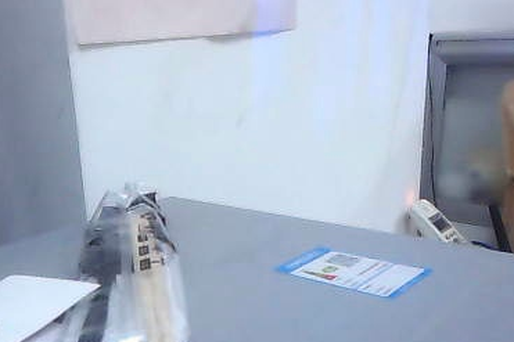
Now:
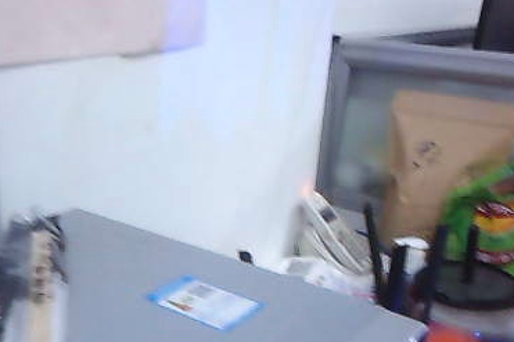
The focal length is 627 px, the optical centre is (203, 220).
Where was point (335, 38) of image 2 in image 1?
[431, 35]
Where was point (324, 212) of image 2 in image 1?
[436, 219]
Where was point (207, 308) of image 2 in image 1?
[356, 276]
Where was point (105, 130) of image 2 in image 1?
[195, 122]
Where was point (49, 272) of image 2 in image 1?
[154, 239]
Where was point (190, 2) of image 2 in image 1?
out of view
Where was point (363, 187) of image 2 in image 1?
[472, 195]
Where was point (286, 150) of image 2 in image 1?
[387, 150]
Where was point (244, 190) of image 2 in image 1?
[344, 195]
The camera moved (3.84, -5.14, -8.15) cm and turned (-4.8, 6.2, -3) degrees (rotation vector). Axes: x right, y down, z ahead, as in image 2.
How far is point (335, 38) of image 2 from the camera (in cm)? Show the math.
Same point in image 1: (431, 35)
Lens distortion: small
With the camera's turn undone = (431, 35) rotated by (4.8, -6.2, 3) degrees = (372, -6)
Disparity in y = -6 - 38 = -44 px
Pixels from centre = -6 - 220 = -226 px
Depth = (focal length · move down - pixels from centre · move ahead) / disparity = (627 · (-5.14) - (-226) · (-8.15)) / (-44) = (-3222.78 - 1841.9) / (-44) = -5064.68 / (-44) = 115.1 cm
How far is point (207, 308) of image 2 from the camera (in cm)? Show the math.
Same point in image 1: (356, 276)
Lens distortion: small
With the camera's turn undone = (356, 276) rotated by (4.8, -6.2, 3) degrees = (284, 229)
Disparity in y = 229 - 308 = -79 px
Pixels from centre = 229 - 220 = 9 px
Depth = (focal length · move down - pixels from centre · move ahead) / disparity = (627 · (-5.14) - 9 · (-8.15)) / (-79) = (-3222.78 - (-73.35)) / (-79) = -3149.43 / (-79) = 39.9 cm
